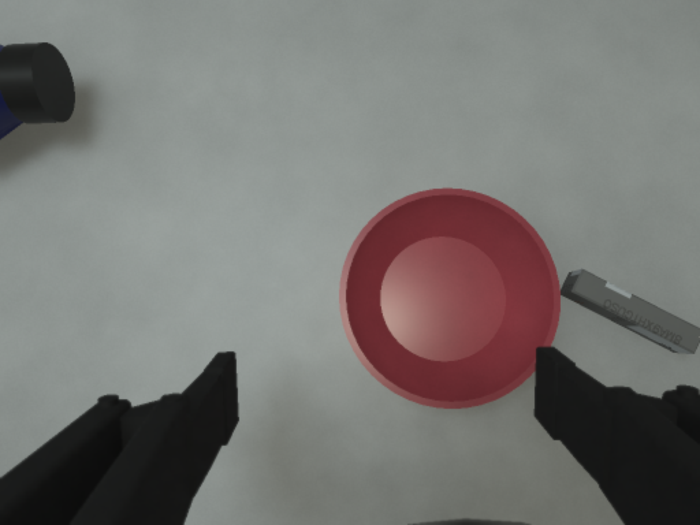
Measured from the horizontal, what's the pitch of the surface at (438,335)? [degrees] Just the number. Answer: 0
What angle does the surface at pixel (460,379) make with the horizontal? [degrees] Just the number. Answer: 49
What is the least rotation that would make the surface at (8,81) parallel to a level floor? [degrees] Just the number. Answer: 21
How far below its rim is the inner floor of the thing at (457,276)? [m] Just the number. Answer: 0.017
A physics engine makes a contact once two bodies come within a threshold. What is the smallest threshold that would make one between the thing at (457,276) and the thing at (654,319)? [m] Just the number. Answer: 0.009
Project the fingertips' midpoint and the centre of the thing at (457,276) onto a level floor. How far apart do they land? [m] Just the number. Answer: 0.039
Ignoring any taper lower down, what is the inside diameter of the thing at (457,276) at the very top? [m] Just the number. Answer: 0.079
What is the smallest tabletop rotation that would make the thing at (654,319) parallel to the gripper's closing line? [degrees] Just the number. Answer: 29
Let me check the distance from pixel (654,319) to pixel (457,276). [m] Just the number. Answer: 0.076
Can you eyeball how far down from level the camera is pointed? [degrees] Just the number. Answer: 83
